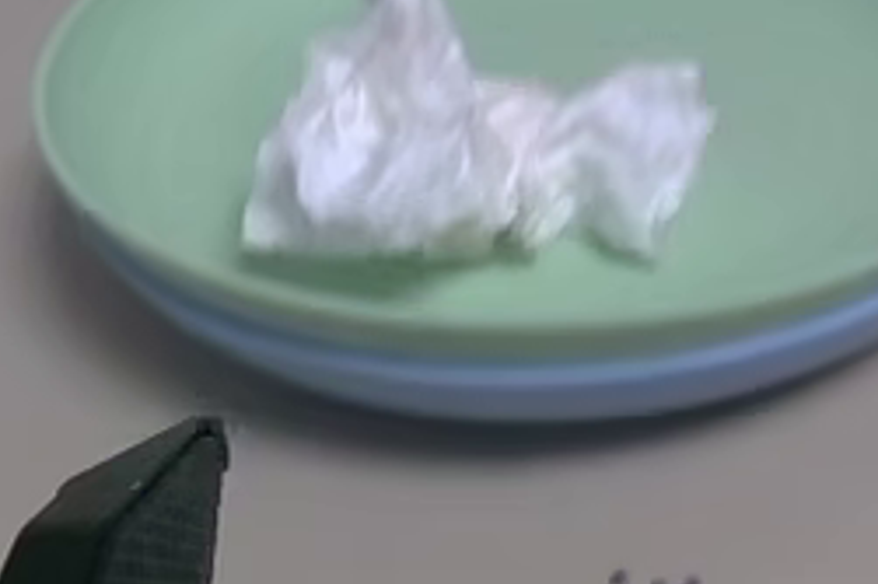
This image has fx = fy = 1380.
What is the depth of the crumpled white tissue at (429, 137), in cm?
24.7
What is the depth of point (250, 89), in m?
0.311
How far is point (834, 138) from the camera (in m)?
0.281
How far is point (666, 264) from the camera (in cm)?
25.4
